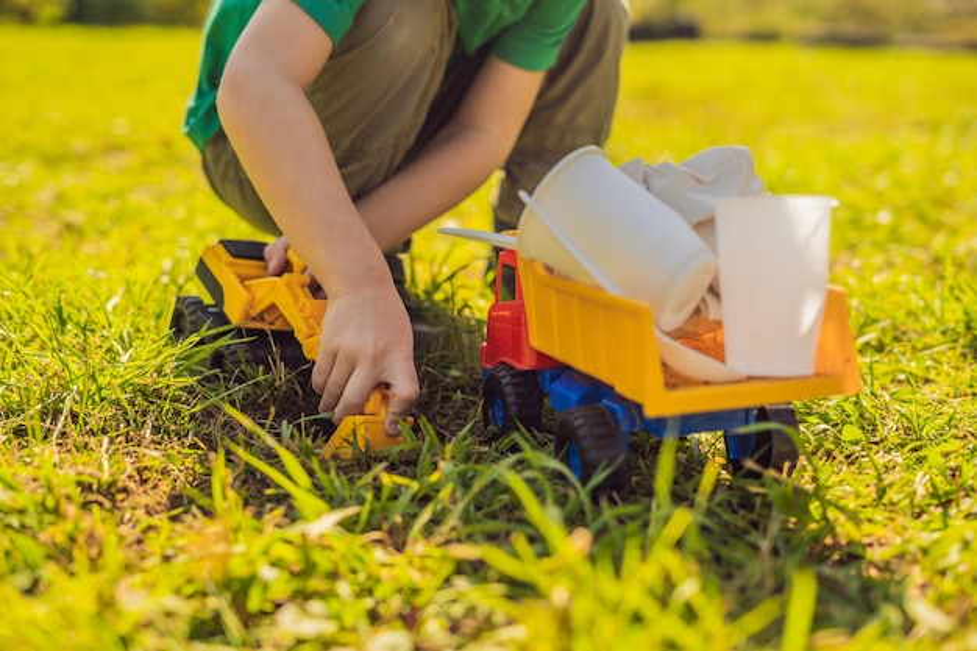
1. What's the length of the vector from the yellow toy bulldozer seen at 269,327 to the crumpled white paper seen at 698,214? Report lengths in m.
~0.305 meters
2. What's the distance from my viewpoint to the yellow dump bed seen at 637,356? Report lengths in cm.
~77.4 centimeters
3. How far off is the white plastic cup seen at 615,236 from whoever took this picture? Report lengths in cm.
~79.7 centimeters
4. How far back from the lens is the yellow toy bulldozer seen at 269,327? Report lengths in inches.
~39.4 inches
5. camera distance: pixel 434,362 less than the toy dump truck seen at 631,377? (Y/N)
N
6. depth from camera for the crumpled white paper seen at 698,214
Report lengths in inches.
~32.0 inches
